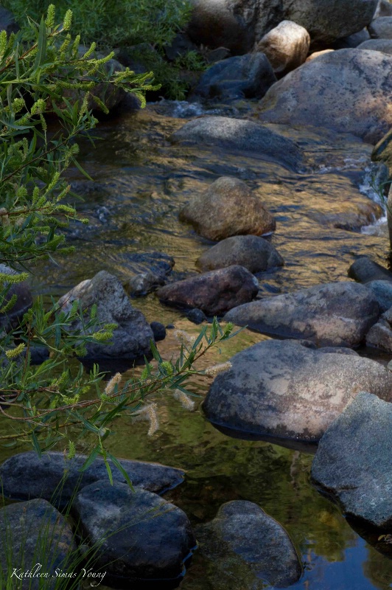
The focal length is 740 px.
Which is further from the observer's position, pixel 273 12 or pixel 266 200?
pixel 273 12

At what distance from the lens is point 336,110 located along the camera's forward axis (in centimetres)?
1367

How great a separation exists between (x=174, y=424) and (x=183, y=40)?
1469 centimetres

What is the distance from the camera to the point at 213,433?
4422mm

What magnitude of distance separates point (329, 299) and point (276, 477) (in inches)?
94.5

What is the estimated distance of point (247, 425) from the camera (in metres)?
4.48

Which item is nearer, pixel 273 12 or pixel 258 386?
pixel 258 386

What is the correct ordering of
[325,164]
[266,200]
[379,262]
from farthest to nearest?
1. [325,164]
2. [266,200]
3. [379,262]

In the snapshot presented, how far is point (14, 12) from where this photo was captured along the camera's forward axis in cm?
1224

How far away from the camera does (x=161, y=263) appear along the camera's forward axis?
285 inches

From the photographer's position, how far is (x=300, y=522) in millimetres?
3625

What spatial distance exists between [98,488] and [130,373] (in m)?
1.70

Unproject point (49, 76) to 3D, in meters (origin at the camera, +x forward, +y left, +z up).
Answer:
(2.03, 0.40, 0.60)

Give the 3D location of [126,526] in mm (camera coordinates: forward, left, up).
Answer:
(3234, 303, -1005)

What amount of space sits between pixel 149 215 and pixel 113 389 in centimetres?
647

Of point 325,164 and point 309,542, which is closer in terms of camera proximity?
point 309,542

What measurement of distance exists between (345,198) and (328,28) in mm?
9824

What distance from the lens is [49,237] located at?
2137mm

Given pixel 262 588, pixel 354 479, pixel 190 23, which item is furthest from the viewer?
pixel 190 23

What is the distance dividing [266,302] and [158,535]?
316cm

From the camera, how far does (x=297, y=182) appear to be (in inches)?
414

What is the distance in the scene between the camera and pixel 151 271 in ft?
23.0

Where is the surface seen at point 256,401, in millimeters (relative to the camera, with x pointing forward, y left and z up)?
(4551, -368, -652)
